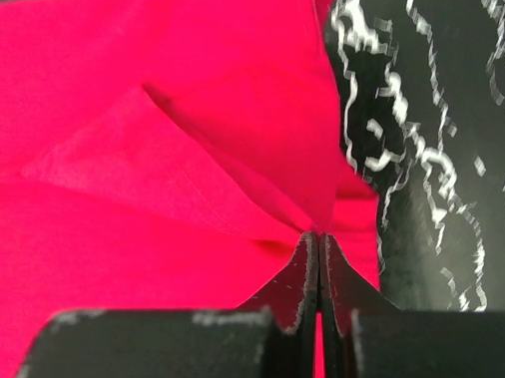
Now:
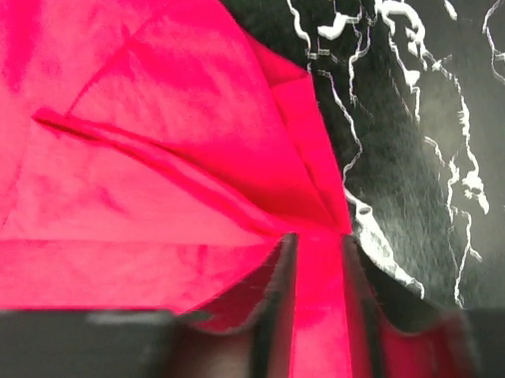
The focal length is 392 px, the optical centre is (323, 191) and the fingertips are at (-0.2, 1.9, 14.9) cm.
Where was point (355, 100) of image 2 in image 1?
[387, 224]
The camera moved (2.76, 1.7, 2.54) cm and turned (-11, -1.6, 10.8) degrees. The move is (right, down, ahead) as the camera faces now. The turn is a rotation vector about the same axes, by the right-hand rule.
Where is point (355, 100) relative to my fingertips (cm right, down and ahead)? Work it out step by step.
In image 1: (387, 224)
Lens distortion: small
Corrected for the turn = (387, 224) rotated by (11, 1.6, -10.8) degrees = (397, 135)
Disparity in x = 397 - 355 = 42 px
Pixels from centre = 397 - 323 = 74 px
Depth = (focal length · move right - pixels from centre · move ahead) / disparity = (392 · 2.76 - 74 · 2.54) / 42 = (1081.92 - 187.96) / 42 = 893.96 / 42 = 21.3 cm
Right of the camera = (x - centre x) · depth / focal length = (355 - 323) · 21.3 / 392 = 1.7 cm
Down from the camera = (y - centre y) · depth / focal length = (100 - 191) · 21.3 / 392 = -4.9 cm
From the fingertips = (right, down, depth) - fingertips = (1.7, -4.9, 21.3) - (-0.2, 1.9, 14.9) = (1.9, -6.8, 6.4) cm
Between the fingers? no
